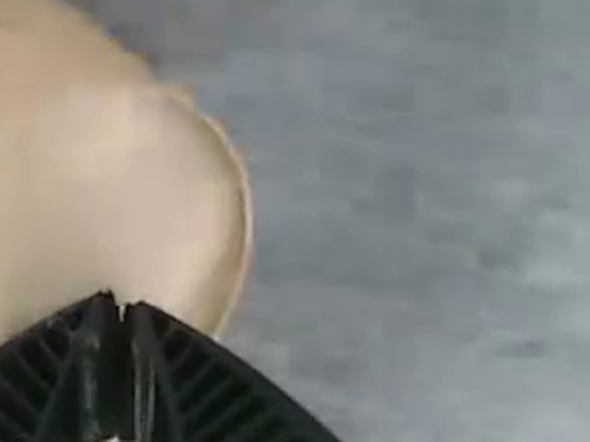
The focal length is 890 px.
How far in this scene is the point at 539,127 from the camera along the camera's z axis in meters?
0.20

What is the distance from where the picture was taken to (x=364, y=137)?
0.652 ft

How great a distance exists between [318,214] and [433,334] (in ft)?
0.14

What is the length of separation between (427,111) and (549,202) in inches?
1.43

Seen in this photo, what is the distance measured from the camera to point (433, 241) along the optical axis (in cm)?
21.1

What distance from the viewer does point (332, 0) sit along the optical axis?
7.34 inches

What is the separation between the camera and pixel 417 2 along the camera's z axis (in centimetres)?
18.9

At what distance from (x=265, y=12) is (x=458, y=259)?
74 millimetres

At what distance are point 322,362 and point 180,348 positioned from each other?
0.10m

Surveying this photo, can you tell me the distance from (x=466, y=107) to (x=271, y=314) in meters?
0.07

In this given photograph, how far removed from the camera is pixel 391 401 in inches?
8.94

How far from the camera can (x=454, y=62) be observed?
19.5cm

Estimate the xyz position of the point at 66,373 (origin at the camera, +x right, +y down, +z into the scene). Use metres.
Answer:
(-0.029, 0.019, 0.110)

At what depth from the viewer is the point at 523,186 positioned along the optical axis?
208mm

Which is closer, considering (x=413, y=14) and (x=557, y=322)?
(x=413, y=14)

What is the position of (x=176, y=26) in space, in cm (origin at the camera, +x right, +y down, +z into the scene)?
(-2.5, -4.1, 18.4)

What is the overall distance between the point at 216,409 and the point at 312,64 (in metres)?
0.10

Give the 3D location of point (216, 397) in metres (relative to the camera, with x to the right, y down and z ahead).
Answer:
(-0.010, 0.021, 0.108)

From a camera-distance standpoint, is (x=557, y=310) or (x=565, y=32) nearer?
(x=565, y=32)

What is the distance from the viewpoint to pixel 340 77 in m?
0.19
